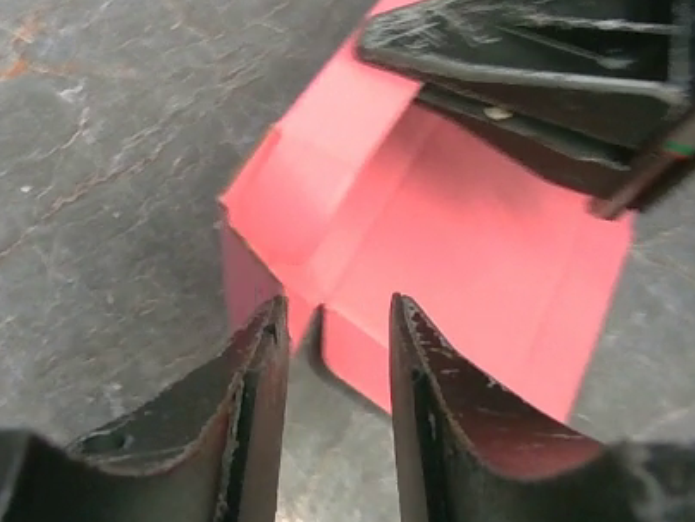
With the point at 52,378 set to zero depth, the point at 226,107 sits at 52 millimeters.
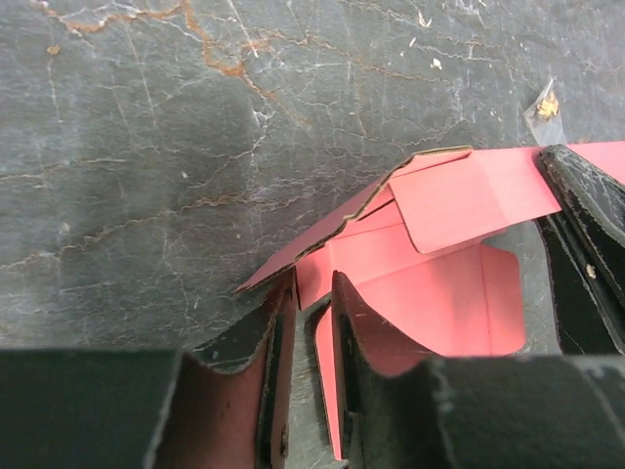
With the point at 34,395 set to zero depth, the point at 13,334 sits at 71 millimeters.
